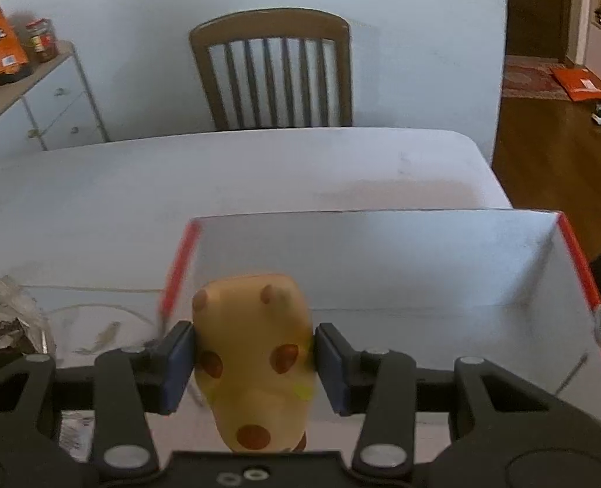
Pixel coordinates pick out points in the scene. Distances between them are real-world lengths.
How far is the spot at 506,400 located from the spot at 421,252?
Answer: 25.4 centimetres
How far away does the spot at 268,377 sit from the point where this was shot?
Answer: 12.6 centimetres
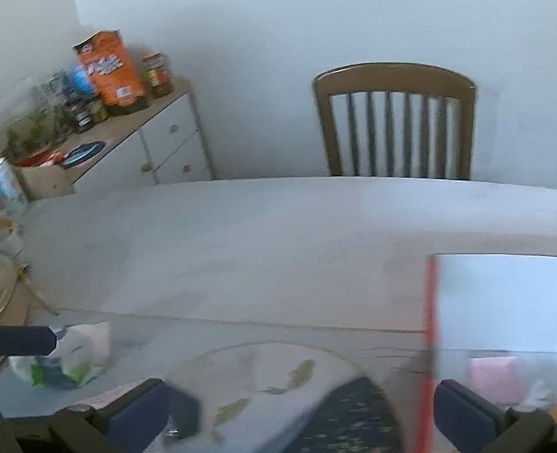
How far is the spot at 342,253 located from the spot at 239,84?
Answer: 94.4 centimetres
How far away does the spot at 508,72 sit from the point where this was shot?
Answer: 104.5 centimetres
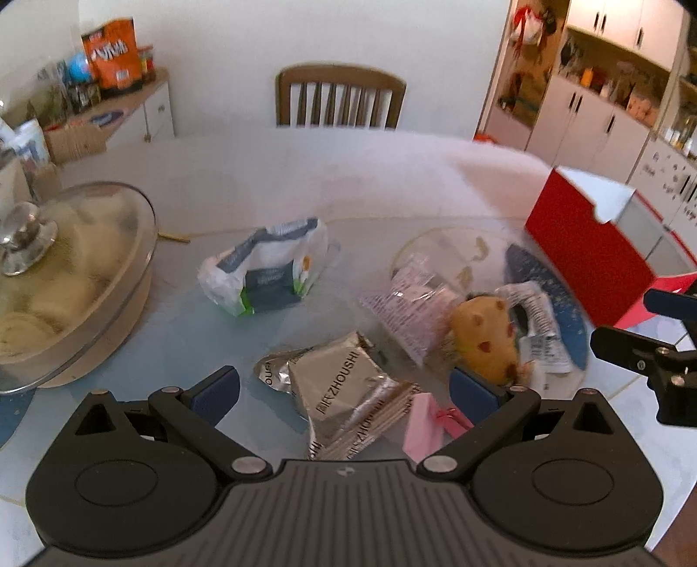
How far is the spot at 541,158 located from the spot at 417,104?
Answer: 169.2 centimetres
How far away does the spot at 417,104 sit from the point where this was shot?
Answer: 118.8 centimetres
